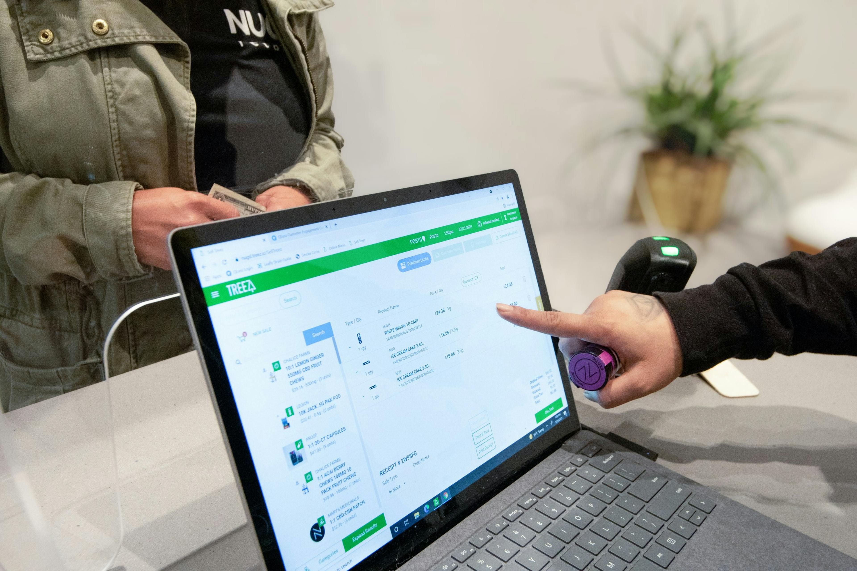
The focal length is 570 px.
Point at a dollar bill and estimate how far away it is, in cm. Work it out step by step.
Pixel: (236, 200)
Edges: (211, 189), (263, 211)
Size in the image = √((263 - 211)² + (211 - 189)²) = 56 px
Physical size ≈ 8.0 cm
Depth = focal length · physical size / size in the image = 570 · 8.0 / 56 = 81.4 cm
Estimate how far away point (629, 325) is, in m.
0.72
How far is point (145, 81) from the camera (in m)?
0.82
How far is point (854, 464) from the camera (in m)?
0.77
